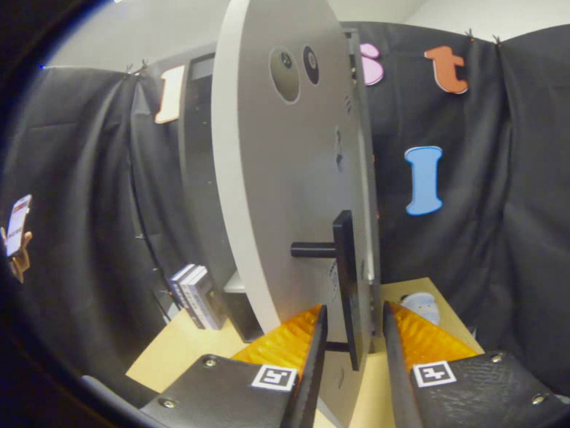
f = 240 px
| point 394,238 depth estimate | 97.8 centimeters. |
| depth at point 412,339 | 8.6 centimeters. |
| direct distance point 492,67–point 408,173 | 75.1 centimeters. |
